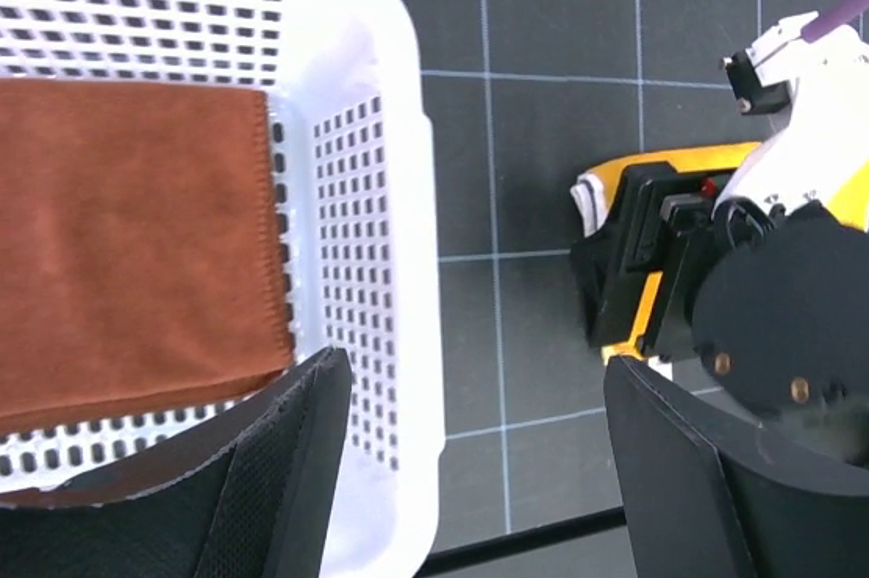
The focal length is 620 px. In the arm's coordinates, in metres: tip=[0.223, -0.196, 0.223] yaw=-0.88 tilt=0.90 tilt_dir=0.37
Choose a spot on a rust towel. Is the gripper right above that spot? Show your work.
Rust towel: at (136, 299)
Spot straight below the gripper: (367, 325)
Error right in the picture ~ -0.098 m
Error up in the picture ~ 0.011 m
Picture right, in the arm's axes = (cos(yaw), sin(yaw)) = (cos(-0.88), sin(-0.88)) = (0.637, -0.771)
Picture up, in the arm's axes = (-sin(yaw), cos(yaw)) = (0.771, 0.637)
Move = error right * picture right + error up * picture up = -0.098 * (0.637, -0.771) + 0.011 * (0.771, 0.637) = (-0.054, 0.083) m
Target = tip + move = (0.223, -0.196) + (-0.054, 0.083) = (0.169, -0.113) m
Distance to move = sqrt((-0.054)**2 + 0.083**2) = 0.099 m
Lined up (within 0.02 m)? 0.099 >= 0.02, so no
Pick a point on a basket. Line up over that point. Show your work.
Basket: at (111, 0)
Spot straight below the gripper: (367, 325)
Error right in the picture ~ -0.096 m
Error up in the picture ~ 0.122 m
Picture right, in the arm's axes = (cos(yaw), sin(yaw)) = (cos(-0.88), sin(-0.88)) = (0.637, -0.771)
Picture up, in the arm's axes = (-sin(yaw), cos(yaw)) = (0.771, 0.637)
Move = error right * picture right + error up * picture up = -0.096 * (0.637, -0.771) + 0.122 * (0.771, 0.637) = (0.033, 0.152) m
Target = tip + move = (0.223, -0.196) + (0.033, 0.152) = (0.256, -0.044) m
Distance to move = sqrt(0.033**2 + 0.152**2) = 0.156 m
Lined up to begin with (within 0.02 m)? 0.156 >= 0.02, so no
